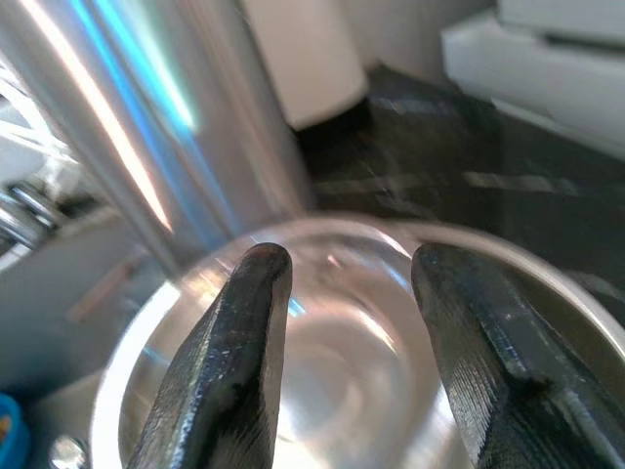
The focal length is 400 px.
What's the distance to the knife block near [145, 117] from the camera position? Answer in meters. ~0.188 m
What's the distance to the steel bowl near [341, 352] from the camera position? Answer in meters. ~0.174 m
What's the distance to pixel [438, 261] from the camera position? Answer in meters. ~0.084 m
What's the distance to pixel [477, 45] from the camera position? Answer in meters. ~0.399 m
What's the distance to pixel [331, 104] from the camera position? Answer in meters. ~0.391 m
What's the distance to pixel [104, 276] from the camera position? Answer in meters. ~0.492 m
